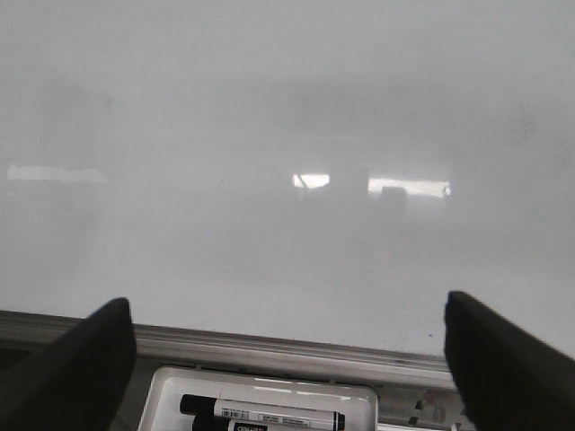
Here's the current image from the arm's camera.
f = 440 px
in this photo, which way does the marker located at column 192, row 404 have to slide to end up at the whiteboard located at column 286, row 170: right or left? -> Right
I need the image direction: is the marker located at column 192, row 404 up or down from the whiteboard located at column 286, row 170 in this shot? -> Down
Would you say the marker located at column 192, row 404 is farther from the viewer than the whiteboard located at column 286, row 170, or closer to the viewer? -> Farther
